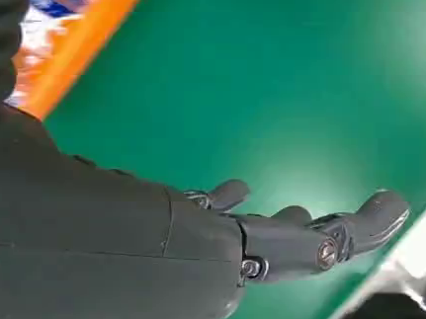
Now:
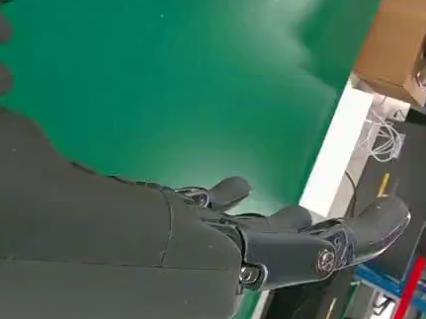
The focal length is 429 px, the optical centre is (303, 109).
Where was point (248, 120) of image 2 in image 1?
[364, 152]
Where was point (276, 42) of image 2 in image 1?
[423, 77]
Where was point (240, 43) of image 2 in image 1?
[382, 70]
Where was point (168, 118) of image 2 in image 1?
[278, 129]
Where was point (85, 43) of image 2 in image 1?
[214, 33]
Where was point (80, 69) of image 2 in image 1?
[201, 58]
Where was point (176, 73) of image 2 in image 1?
[301, 85]
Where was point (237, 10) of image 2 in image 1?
[391, 33]
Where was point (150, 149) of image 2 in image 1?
[249, 156]
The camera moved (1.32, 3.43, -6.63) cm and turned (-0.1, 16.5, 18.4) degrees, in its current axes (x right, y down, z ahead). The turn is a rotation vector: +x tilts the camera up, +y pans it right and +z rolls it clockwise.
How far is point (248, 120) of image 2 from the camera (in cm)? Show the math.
In image 1: (364, 152)
Lens distortion: small
Without the rotation = (364, 152) rotated by (0.1, -16.5, -18.4) degrees = (252, 149)
Shift in y = 149 - 120 = 29 px
Pixels from centre = 149 - 109 = 40 px
Depth = (focal length × move down - pixels from centre × move ahead) / shift = (429 × 3.43 - 40 × (-6.63)) / 29 = (1471.47 - (-265.2)) / 29 = 1736.67 / 29 = 59.9 cm
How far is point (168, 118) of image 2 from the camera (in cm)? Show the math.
In image 1: (278, 129)
Lens distortion: small
Without the rotation = (278, 129) rotated by (0.1, -16.5, -18.4) degrees = (159, 157)
Shift in y = 157 - 118 = 39 px
Pixels from centre = 157 - 109 = 48 px
Depth = (focal length × move down - pixels from centre × move ahead) / shift = (429 × 3.43 - 48 × (-6.63)) / 39 = (1471.47 - (-318.24)) / 39 = 1789.71 / 39 = 45.9 cm
